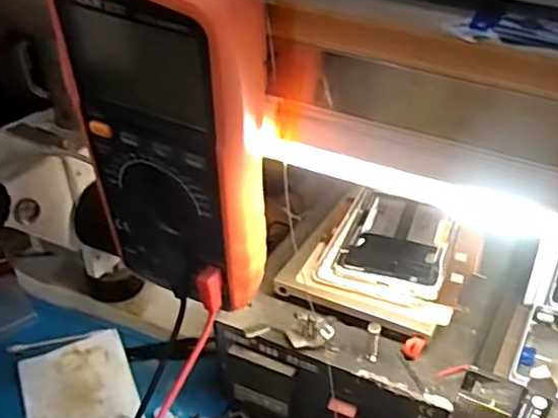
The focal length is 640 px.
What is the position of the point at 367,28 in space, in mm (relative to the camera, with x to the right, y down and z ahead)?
(38, -76, 273)

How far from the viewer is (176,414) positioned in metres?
0.457

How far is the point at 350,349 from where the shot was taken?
0.399 meters

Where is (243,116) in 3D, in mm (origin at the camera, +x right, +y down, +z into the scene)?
(-14, -40, 287)

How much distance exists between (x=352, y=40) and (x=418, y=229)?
0.201 meters

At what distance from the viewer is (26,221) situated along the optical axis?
1.340 ft

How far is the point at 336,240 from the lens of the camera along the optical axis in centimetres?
44.9

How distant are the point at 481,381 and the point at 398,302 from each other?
71 mm

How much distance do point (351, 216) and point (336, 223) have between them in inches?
0.49

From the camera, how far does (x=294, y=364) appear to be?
408mm

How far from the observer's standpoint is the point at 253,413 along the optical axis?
0.457 meters

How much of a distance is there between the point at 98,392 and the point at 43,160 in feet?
0.586

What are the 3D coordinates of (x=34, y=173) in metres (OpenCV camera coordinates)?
(-0.143, -0.020, 0.404)

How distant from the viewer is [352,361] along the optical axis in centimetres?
38.9

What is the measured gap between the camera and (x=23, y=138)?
438mm

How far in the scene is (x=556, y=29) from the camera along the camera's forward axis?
25.4 centimetres

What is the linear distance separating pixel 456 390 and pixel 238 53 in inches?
9.17
